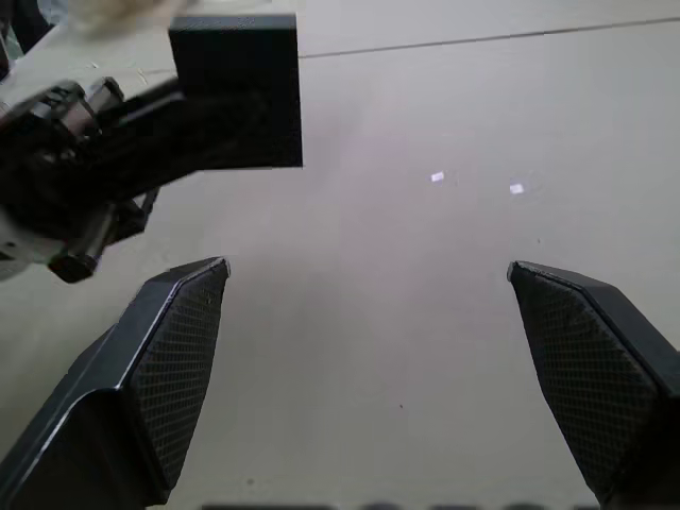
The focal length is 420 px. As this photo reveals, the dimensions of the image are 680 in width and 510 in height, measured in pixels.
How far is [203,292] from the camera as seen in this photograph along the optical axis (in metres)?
0.08

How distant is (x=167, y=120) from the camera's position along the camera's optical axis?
0.438ft

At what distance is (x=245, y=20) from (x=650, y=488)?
5.43 inches

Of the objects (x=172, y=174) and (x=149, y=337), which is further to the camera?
(x=172, y=174)

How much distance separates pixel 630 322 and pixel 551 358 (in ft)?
0.06

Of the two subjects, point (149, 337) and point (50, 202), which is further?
point (50, 202)

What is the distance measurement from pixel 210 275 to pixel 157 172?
7.6cm

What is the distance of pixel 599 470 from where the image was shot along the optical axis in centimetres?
6.8

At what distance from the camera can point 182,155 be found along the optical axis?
0.14m

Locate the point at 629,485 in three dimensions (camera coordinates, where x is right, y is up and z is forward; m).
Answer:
(0.045, -0.035, 0.063)

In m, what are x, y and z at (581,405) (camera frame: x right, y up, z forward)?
(0.044, -0.027, 0.073)

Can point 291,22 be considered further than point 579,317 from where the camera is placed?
Yes

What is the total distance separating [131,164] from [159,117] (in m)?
0.02

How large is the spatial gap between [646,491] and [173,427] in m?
0.07

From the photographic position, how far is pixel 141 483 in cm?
6.0

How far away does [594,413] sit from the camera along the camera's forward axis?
0.230 ft

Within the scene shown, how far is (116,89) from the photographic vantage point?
163mm

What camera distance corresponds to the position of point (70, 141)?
5.34 inches

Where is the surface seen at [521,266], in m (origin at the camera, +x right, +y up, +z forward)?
(0.044, -0.003, 0.099)

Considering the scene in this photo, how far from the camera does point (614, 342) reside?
0.07 m

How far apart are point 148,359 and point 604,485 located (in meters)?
0.08
